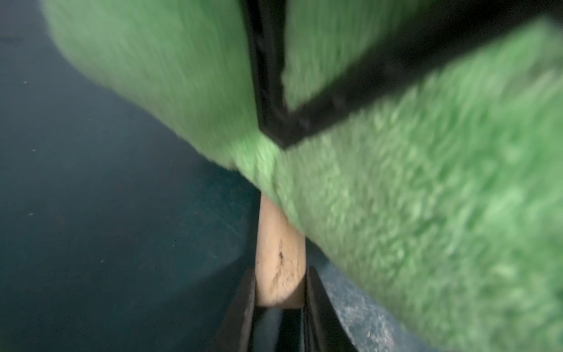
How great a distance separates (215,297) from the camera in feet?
0.30

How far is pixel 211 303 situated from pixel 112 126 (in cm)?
11.2

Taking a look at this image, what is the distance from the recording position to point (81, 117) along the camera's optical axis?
4.69 inches

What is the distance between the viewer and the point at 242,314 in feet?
0.20

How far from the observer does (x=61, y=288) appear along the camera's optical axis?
3.28 inches

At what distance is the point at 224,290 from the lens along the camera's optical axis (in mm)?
92

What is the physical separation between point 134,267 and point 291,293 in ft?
0.24

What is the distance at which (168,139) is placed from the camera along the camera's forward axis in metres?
0.12

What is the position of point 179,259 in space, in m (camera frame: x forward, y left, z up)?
(0.095, 0.048, -0.040)

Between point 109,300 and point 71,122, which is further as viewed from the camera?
point 71,122

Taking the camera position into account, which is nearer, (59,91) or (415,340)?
(415,340)

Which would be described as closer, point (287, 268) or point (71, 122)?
point (287, 268)

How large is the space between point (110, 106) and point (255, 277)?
13.5cm

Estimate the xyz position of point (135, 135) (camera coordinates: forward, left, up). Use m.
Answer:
(0.120, 0.088, 0.021)

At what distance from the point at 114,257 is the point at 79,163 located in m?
0.06

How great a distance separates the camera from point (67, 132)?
4.46 inches

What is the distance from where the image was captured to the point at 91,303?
3.26 inches
